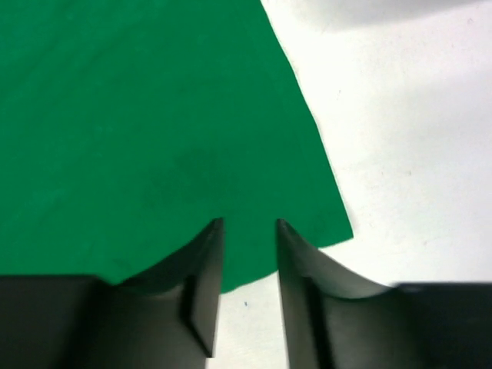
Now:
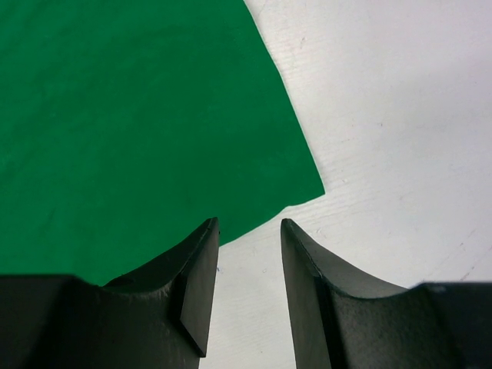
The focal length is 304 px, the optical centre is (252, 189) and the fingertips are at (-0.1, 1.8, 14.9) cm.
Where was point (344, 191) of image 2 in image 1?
[370, 235]
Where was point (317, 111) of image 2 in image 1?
[349, 157]
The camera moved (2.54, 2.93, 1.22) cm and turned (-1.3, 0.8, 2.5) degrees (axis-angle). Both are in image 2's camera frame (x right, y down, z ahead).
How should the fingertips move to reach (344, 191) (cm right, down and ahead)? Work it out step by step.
In image 1: (370, 235)
Lens distortion: small
Corrected for the turn = (370, 235) rotated by (1.3, -0.8, -2.5) degrees = (367, 223)
Parallax in y = 223 - 191 = 32 px
Pixels from centre = 223 - 189 = 34 px
Depth = (focal length * move down - pixels from centre * move ahead) / parallax = (304 * 2.93 - 34 * 1.22) / 32 = (890.72 - 41.48) / 32 = 849.24 / 32 = 26.5 cm
Right of the camera = (x - centre x) * depth / focal length = (344 - 252) * 26.5 / 304 = 8.0 cm
Down from the camera = (y - centre y) * depth / focal length = (191 - 189) * 26.5 / 304 = 0.2 cm
From the fingertips = (right, down, depth) - fingertips = (8.0, 0.2, 26.5) - (-0.1, 1.8, 14.9) = (8.1, -1.6, 11.6) cm
Would closing now pinch that exact spot? no
